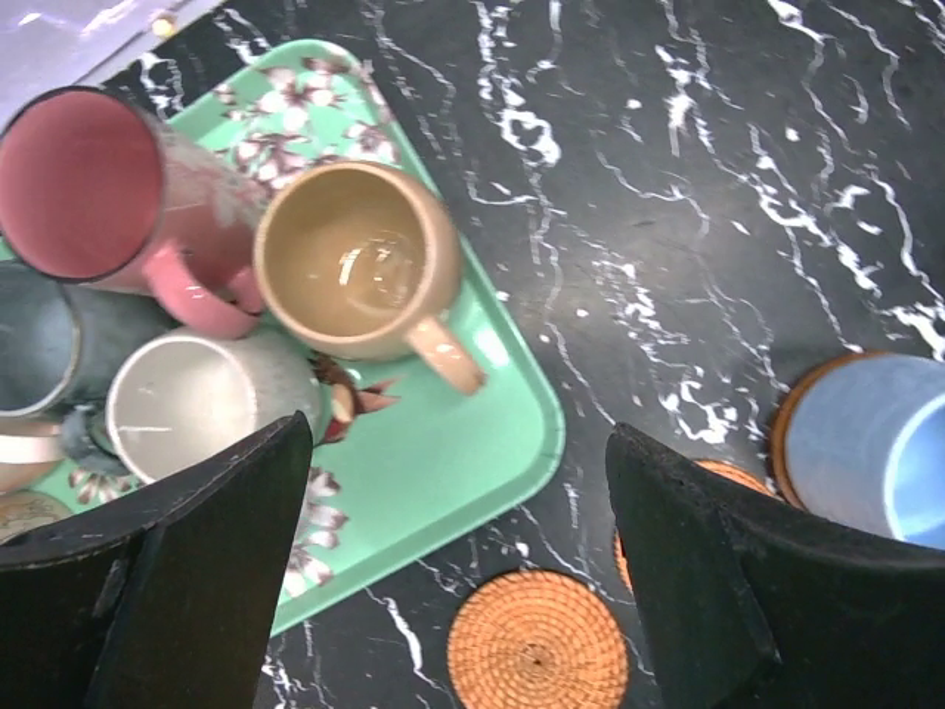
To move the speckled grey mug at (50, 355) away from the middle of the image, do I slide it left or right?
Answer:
left
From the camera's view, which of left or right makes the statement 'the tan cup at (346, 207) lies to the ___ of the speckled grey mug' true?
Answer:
right
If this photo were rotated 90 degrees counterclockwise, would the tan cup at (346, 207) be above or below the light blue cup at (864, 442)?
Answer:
below
